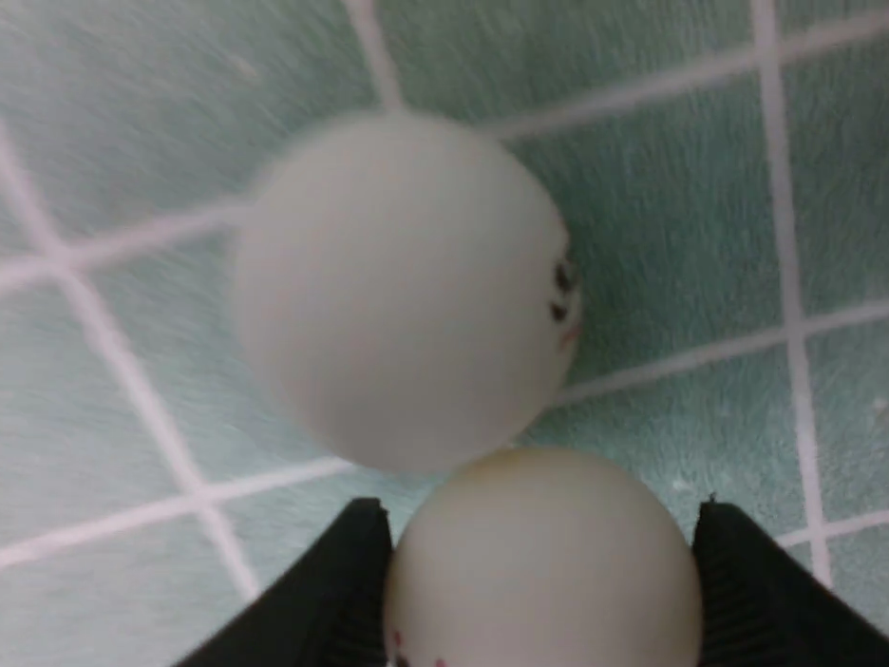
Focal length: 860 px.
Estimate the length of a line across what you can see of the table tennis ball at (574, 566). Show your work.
True size ≈ 3.6 cm
Endpoints: (390, 566), (694, 566)
Apparent size = 694 − 390 = 304 px
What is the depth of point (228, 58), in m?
0.10
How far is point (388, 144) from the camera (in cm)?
8.7
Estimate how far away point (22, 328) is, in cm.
11.7
